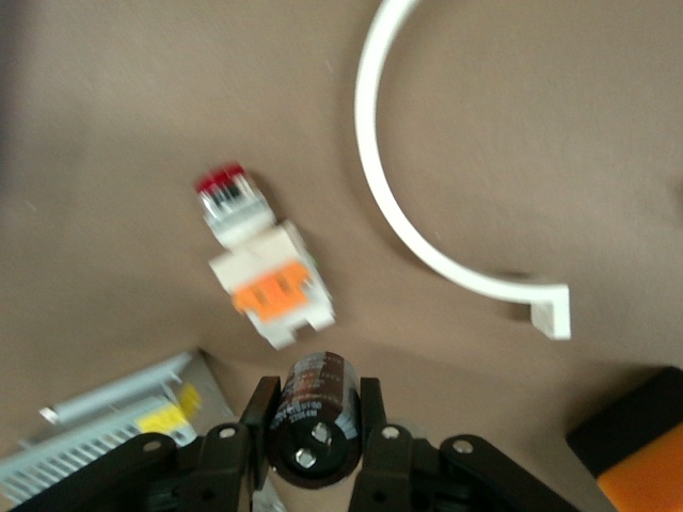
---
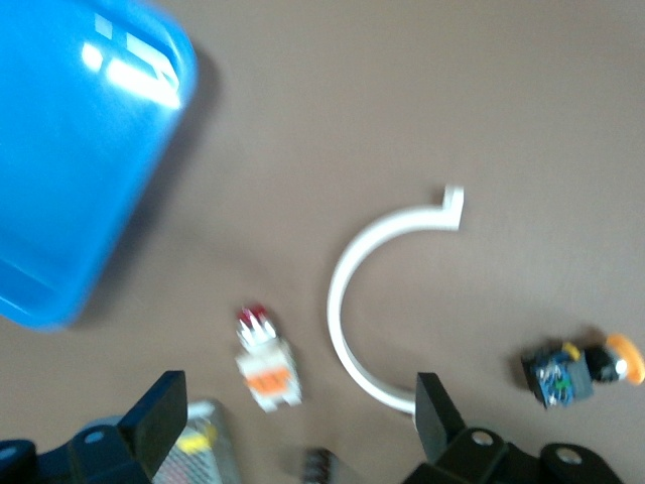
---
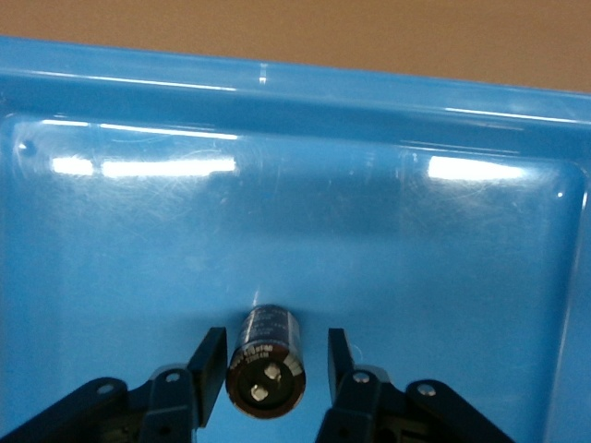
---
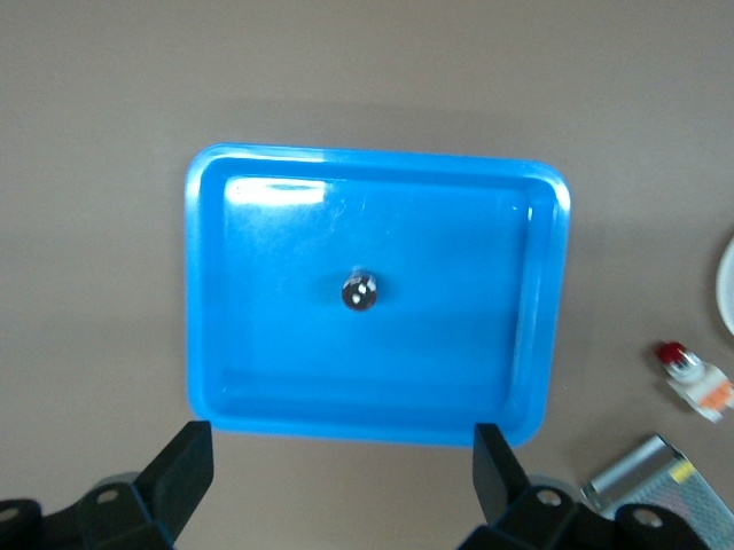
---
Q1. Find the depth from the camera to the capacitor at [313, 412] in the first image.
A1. 12.6 centimetres

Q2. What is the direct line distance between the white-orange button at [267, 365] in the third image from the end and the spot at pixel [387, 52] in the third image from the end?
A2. 26.2 centimetres

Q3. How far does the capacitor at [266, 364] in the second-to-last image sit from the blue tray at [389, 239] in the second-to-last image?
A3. 8.7 centimetres

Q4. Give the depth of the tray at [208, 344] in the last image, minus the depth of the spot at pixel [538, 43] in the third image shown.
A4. 24.5 centimetres

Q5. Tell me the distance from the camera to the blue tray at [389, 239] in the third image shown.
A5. 17.8 centimetres

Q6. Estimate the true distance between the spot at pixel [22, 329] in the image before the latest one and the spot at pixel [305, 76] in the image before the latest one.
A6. 17.9 centimetres

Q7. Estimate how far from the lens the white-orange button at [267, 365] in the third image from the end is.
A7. 30.4 centimetres

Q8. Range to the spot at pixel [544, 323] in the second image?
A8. 32.2 centimetres

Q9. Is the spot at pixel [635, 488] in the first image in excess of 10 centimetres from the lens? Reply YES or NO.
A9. YES

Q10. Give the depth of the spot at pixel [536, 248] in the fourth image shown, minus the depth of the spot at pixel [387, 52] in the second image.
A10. 10.2 centimetres

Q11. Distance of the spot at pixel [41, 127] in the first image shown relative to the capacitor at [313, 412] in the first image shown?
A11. 18.6 centimetres

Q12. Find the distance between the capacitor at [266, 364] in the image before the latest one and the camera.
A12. 12.8 centimetres

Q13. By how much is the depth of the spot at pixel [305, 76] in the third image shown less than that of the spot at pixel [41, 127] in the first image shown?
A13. 5.8 centimetres

